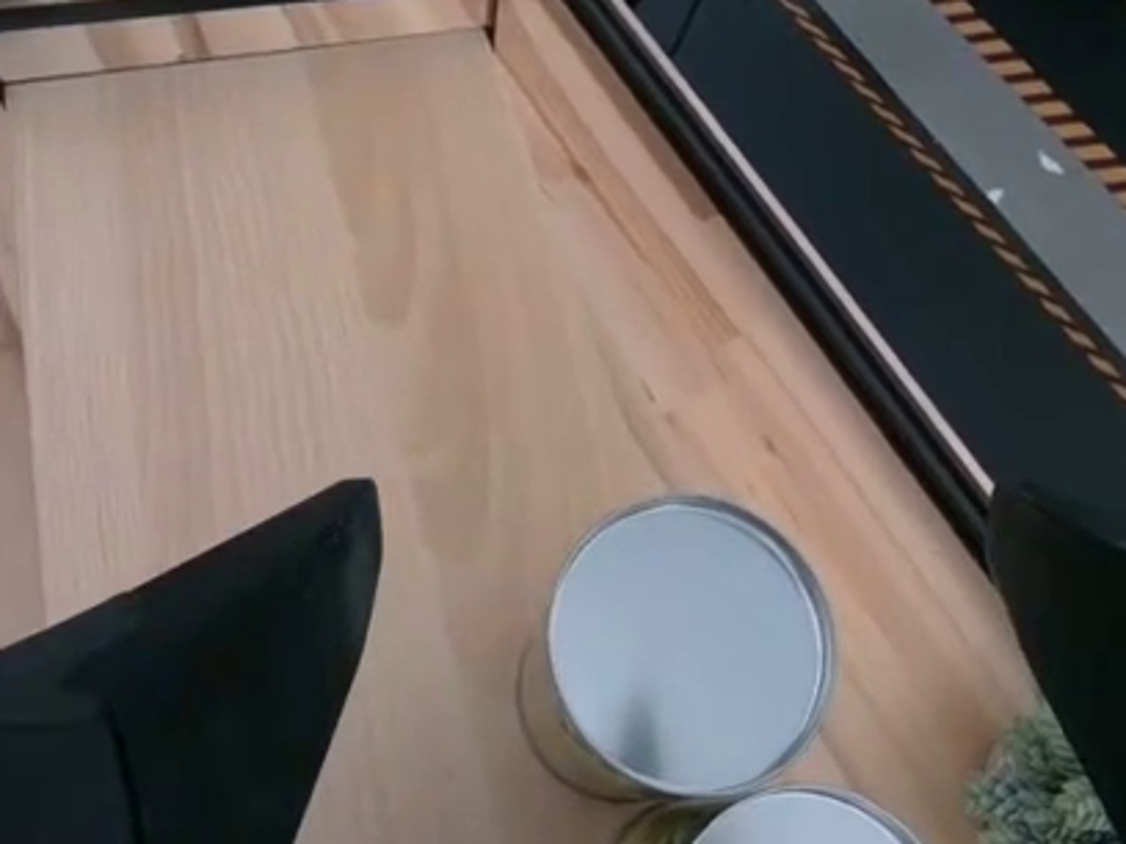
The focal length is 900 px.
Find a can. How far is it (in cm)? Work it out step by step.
Position in the image: (680, 657)
Endpoints: (674, 497), (674, 795)
Span in the image = 795 − 497 = 298 px
Real span ≈ 6.7 cm
Depth = focal length × real span / span in the image = 900 × 6.7 / 298 = 20.2 cm
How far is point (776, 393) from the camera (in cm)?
51.8
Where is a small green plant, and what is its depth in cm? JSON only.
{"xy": [1036, 806], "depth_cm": 37.0}
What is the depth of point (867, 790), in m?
0.426
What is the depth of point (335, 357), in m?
0.324
